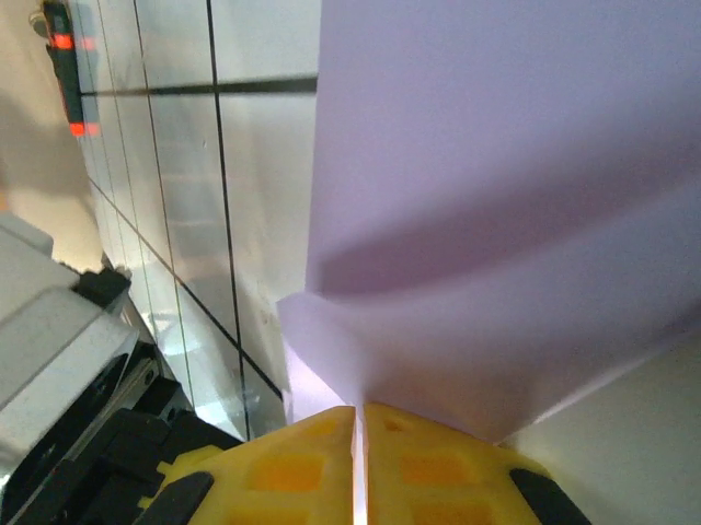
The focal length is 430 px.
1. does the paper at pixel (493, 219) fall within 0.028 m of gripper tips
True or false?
false
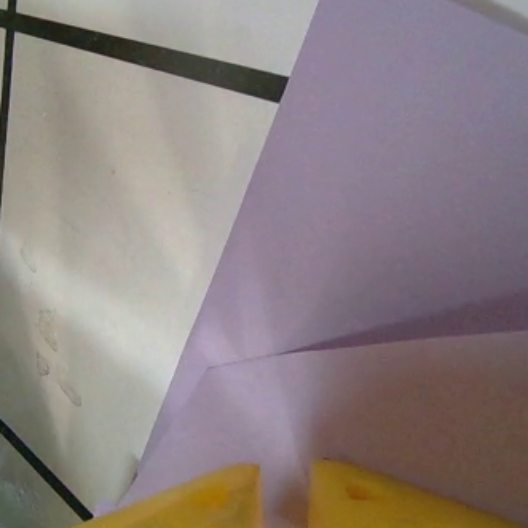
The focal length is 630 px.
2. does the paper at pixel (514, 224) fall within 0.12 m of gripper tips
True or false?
true
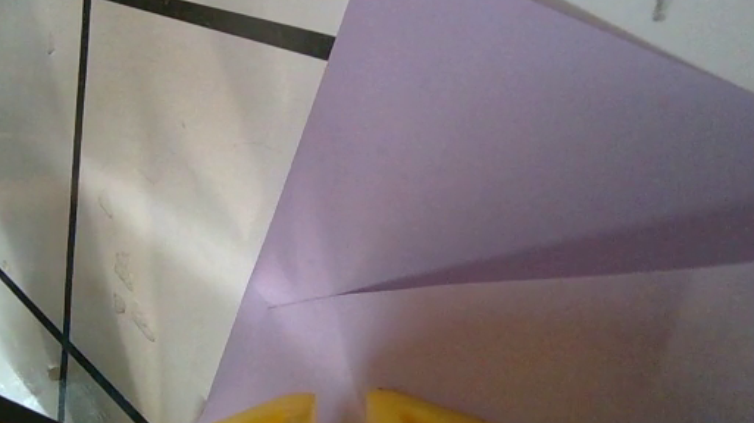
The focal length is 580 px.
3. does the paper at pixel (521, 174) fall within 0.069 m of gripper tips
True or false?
true
